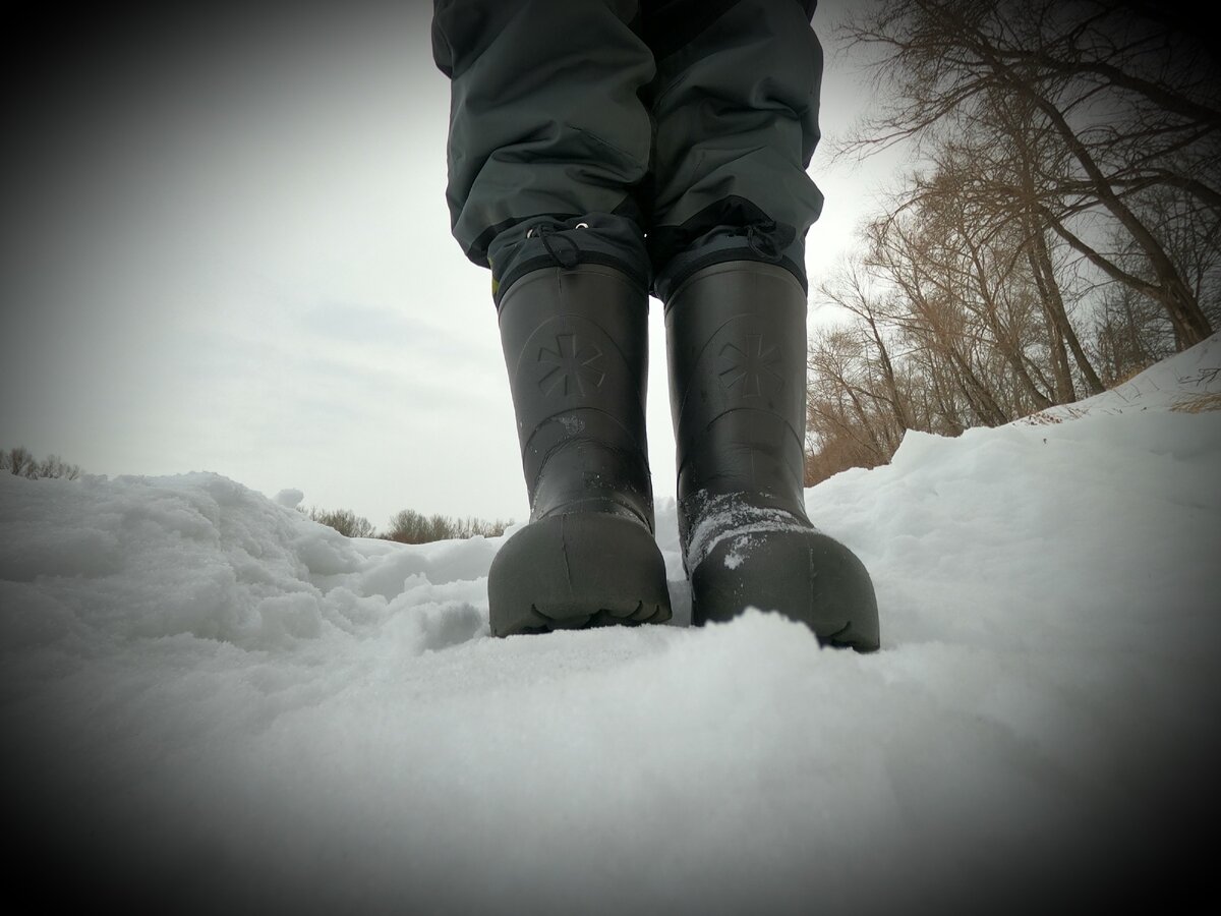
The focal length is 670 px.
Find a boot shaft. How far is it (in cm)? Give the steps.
Position in the image: (580, 389)
Edge pixels: (566, 269), (594, 511)
Size in the image = sqrt((594 - 566)^2 + (511 - 269)^2) = 244 px
True size: about 21.1 cm
Distance = focal length * true size / size in the image = 670 * 21.1 / 244 = 57.9 cm
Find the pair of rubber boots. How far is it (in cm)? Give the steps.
Position in the image: (712, 448)
Edge pixels: (576, 269), (822, 642)
Size in the image = sqrt((822 - 576)^2 + (642 - 269)^2) = 447 px
True size: about 38.0 cm
Distance = focal length * true size / size in the image = 670 * 38.0 / 447 = 57.0 cm
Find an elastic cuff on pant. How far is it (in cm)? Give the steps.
Position in the image: (568, 248)
Edge pixels: (487, 252), (643, 242)
Size in the image = sqrt((643 - 487)^2 + (252 - 242)^2) = 156 px
True size: about 14.1 cm
Distance = focal length * true size / size in the image = 670 * 14.1 / 156 = 60.6 cm
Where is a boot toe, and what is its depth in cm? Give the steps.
Position in the image: (789, 584)
Edge pixels: (698, 564), (877, 604)
Size in the image = sqrt((877 - 698)^2 + (604 - 564)^2) = 183 px
True size: about 12.1 cm
Distance = focal length * true size / size in the image = 670 * 12.1 / 183 = 44.3 cm
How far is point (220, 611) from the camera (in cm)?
47.4
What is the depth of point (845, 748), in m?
0.265
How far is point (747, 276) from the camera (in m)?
0.596
